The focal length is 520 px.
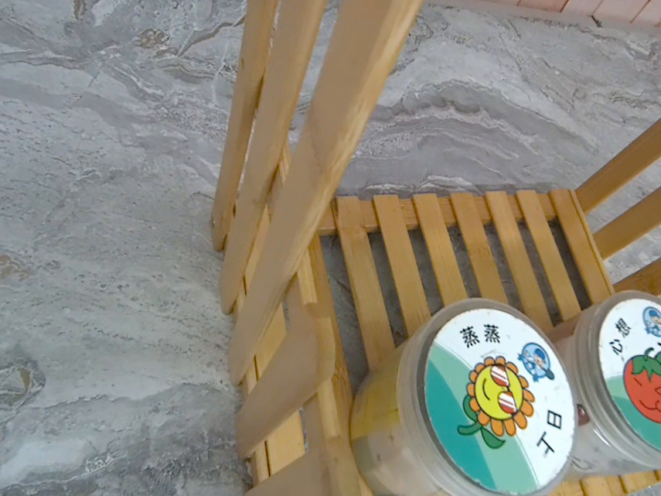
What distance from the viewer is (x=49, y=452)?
26.6cm

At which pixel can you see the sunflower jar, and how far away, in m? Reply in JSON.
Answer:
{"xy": [497, 398], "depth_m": 0.218}

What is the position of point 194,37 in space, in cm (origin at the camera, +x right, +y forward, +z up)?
(-9.7, 39.2, 14.4)

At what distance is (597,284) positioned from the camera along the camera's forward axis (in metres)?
0.37

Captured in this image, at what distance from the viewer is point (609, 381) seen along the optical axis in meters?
0.23

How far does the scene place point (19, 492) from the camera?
25.7 centimetres

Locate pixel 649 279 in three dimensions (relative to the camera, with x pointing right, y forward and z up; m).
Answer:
(0.221, 0.339, -0.021)

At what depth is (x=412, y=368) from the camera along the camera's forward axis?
0.714 feet

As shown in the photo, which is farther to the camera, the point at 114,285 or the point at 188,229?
the point at 188,229

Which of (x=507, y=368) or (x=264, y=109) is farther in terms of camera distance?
(x=507, y=368)

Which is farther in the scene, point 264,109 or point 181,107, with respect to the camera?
point 181,107

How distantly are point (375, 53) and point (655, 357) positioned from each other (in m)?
0.23

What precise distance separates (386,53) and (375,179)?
0.951 ft

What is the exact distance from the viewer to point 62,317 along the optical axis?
11.50 inches

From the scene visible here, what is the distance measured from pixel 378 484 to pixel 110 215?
0.21m

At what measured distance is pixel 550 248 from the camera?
370 mm

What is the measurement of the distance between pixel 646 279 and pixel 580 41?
0.30 metres

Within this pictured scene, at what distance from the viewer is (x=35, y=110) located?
0.34 m
